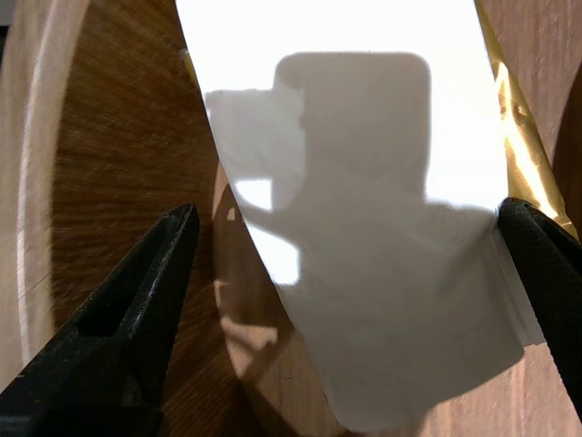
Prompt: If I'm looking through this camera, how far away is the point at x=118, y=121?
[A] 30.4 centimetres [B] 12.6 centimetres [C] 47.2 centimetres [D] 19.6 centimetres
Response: [B]

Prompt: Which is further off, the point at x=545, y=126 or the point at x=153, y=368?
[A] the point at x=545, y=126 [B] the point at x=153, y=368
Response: [A]

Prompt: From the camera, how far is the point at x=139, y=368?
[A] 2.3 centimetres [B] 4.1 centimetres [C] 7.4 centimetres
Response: [C]

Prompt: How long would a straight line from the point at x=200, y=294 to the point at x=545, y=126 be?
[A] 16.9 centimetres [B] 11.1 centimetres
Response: [A]

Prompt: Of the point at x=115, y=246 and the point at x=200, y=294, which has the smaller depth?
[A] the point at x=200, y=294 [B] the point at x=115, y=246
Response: [B]

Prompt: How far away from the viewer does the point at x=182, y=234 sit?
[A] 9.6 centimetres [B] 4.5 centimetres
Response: [A]

